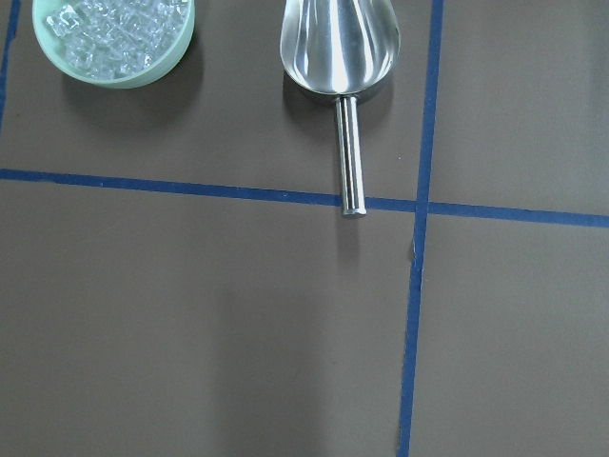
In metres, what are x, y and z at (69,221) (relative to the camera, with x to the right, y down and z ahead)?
(-0.215, -0.005, 0.401)

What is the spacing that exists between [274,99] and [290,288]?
0.551 feet

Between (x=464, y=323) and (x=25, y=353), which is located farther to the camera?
(x=25, y=353)

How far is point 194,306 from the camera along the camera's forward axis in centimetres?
38.5

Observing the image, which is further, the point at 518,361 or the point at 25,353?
the point at 25,353

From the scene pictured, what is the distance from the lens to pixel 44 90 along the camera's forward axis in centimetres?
41.3

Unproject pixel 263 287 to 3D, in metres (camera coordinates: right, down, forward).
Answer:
(-0.037, 0.052, 0.381)

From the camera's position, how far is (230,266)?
1.264 feet

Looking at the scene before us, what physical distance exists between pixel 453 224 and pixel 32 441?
0.41 metres

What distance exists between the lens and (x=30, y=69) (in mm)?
417

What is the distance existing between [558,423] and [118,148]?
44.2cm

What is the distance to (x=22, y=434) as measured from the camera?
0.39 meters

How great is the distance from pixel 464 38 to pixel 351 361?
0.29 m

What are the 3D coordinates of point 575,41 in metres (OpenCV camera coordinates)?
(0.231, -0.159, 0.375)

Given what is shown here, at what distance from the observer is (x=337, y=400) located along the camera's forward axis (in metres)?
0.37

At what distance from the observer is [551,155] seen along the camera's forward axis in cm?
36.9

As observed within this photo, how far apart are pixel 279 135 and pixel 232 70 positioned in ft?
0.24

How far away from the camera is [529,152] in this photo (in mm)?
371

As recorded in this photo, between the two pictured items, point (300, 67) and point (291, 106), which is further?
point (291, 106)

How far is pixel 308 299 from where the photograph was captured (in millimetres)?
377

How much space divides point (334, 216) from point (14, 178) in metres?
0.30
